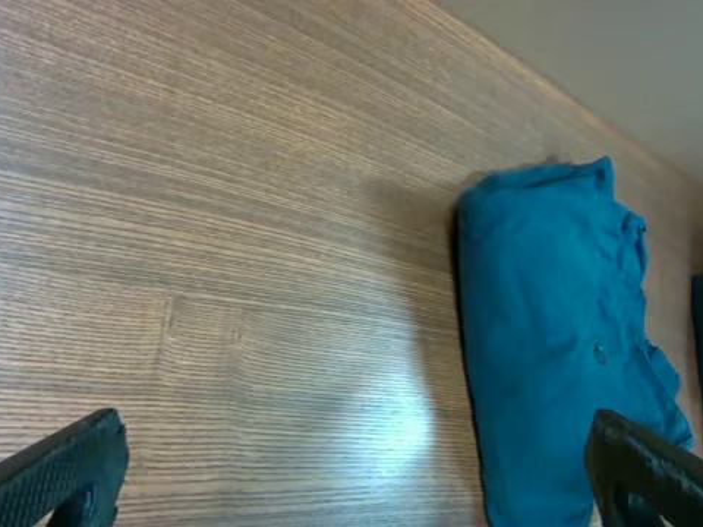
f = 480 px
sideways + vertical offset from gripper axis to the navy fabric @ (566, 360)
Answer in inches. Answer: right by 5.3 and down by 4.7
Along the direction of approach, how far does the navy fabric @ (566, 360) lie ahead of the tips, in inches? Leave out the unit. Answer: 7.0
